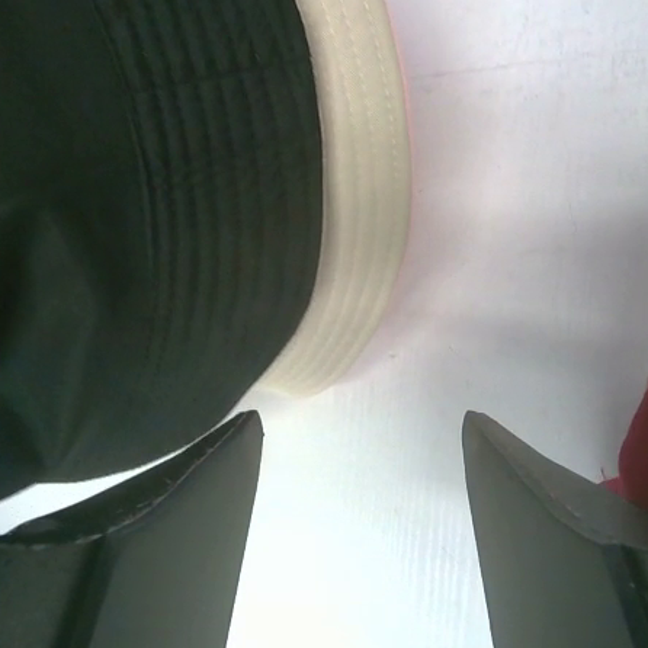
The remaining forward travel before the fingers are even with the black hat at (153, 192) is 5.0 cm.
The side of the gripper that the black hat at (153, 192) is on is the left.
